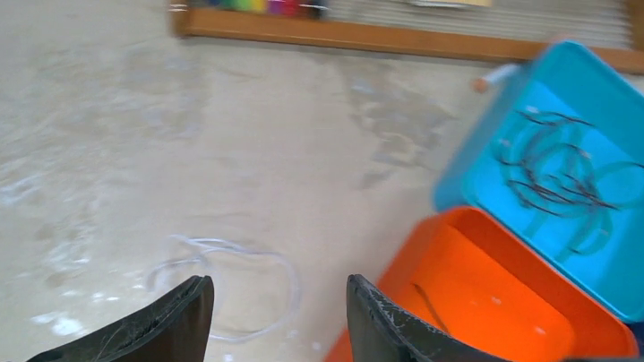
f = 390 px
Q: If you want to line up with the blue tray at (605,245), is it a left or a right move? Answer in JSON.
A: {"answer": "right"}
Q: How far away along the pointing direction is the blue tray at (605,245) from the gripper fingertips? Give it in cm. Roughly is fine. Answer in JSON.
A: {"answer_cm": 15}
